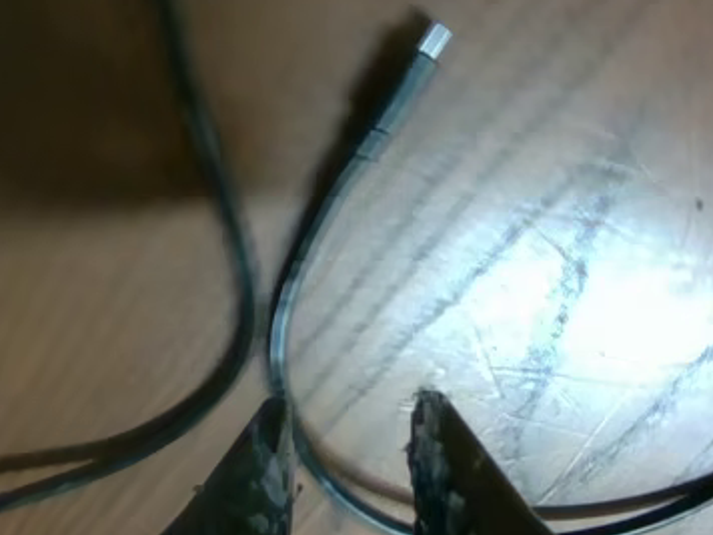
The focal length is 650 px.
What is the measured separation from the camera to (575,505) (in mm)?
182

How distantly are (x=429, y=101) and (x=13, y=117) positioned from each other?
0.091 m

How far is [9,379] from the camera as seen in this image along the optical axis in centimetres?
15.9

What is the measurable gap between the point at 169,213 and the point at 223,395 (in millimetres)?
48

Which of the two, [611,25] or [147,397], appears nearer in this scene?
[611,25]

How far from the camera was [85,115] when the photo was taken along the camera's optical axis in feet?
0.456

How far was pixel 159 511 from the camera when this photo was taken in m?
0.174

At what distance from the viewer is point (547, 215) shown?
15.4 cm

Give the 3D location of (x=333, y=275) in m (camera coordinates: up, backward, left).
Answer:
(-0.002, -0.155, 0.006)

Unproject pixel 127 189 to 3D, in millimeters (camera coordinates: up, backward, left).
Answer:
(18, -145, 52)

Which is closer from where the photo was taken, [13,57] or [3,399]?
[13,57]

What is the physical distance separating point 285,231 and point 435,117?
0.141 feet

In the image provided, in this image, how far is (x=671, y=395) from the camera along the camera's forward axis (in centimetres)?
17.3

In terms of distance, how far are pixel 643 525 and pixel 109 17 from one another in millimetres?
190

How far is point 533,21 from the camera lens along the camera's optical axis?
0.139m

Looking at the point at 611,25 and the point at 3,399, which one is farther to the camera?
the point at 3,399

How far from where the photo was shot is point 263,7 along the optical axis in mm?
134
